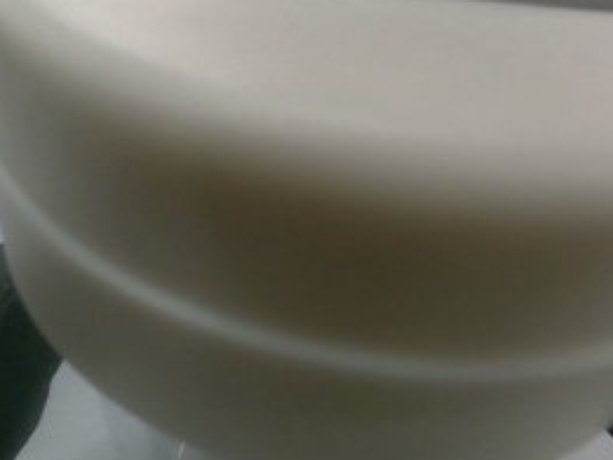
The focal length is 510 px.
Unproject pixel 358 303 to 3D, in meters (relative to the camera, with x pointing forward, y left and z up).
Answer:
(0.048, -0.005, -0.007)

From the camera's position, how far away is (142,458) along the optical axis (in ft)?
0.41

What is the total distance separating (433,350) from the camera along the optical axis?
50mm

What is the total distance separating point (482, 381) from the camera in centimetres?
5.2

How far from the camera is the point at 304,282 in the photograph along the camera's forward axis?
0.156 feet

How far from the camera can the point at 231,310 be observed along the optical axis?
4.7 cm

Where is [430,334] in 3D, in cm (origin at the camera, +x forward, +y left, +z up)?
(5.0, -1.2, -1.0)

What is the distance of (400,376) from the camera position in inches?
1.94

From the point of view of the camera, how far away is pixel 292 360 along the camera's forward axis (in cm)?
4.8

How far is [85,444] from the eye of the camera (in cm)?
12.5

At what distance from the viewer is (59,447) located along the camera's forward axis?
0.12m

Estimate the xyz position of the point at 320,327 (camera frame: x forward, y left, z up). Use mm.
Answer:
(48, -1, -9)
